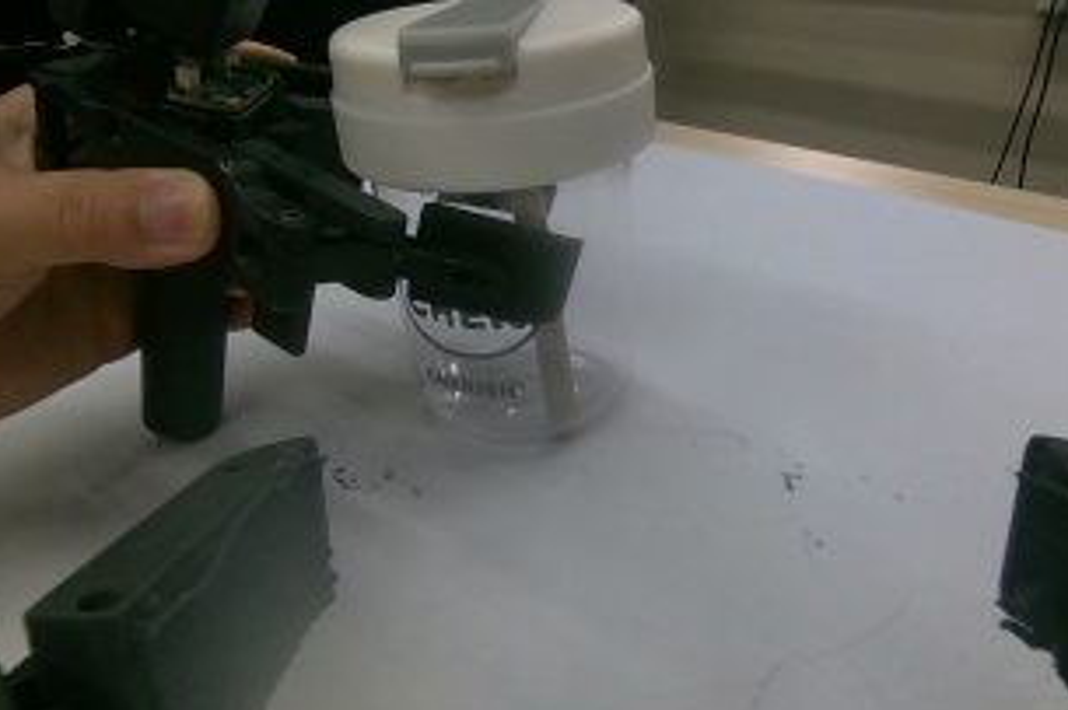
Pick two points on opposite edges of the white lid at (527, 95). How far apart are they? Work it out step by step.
True size ≈ 7.5 cm
Edges: (335, 101), (654, 92)
Size in pixels = √((654 - 335)² + (101 - 92)²) = 319 px
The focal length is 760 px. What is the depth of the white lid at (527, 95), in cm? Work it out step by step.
Depth = focal length · true size / size in pixels = 760 · 7.5 / 319 = 17.9 cm
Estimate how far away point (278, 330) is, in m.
0.196
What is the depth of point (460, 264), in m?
0.174
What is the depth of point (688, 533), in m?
0.202
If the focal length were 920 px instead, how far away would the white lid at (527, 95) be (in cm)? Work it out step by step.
Depth = focal length · true size / size in pixels = 920 · 7.5 / 319 = 21.6 cm
